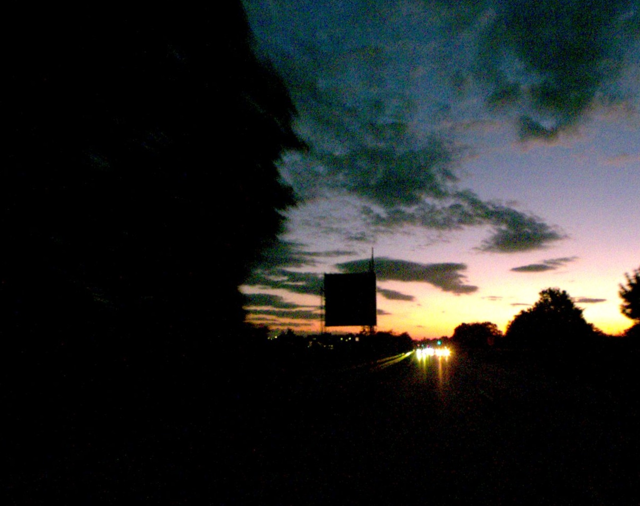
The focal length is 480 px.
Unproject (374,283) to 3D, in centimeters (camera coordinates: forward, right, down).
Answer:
(3365, 381, 216)

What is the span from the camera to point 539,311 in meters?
72.5

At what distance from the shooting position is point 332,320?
1349 inches

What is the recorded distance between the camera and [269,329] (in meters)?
16.5

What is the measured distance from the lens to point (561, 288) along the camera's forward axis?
238 ft

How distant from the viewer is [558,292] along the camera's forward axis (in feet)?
236

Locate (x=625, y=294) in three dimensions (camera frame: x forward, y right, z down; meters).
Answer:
(38.66, 27.24, 3.24)

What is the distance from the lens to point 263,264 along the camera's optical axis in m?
14.1

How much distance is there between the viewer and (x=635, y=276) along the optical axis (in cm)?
3741

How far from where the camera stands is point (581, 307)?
70176mm

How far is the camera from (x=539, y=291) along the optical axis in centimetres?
7335
